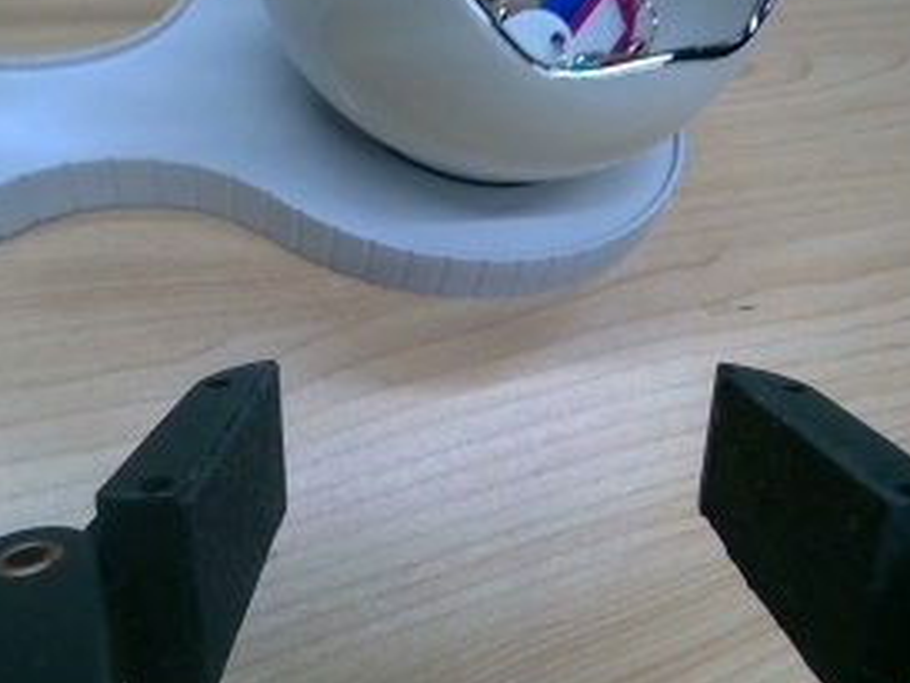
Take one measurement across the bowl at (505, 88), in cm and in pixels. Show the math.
Actual size ~ 10.0 cm
Opposite edges: (308, 78), (728, 78)
Apparent size = 728 - 308 = 420 px
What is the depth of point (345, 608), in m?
0.15
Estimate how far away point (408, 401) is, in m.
0.18
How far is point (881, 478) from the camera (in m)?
0.07
